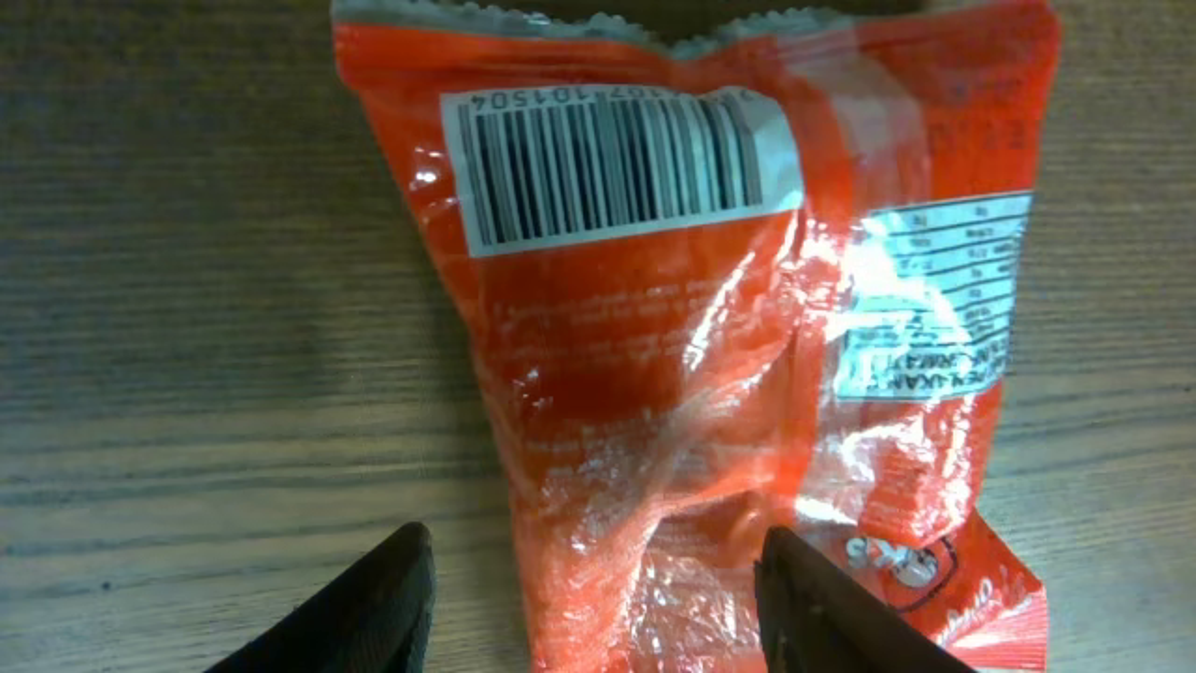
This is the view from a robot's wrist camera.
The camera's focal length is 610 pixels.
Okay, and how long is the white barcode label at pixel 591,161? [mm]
Best guess, 44 mm.

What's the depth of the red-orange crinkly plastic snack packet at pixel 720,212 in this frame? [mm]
Around 78 mm.

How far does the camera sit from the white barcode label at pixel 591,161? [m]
Depth: 0.074 m.

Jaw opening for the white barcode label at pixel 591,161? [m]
Something like 0.019 m.

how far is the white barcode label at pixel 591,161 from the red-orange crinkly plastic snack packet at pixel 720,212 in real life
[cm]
~1.8 cm

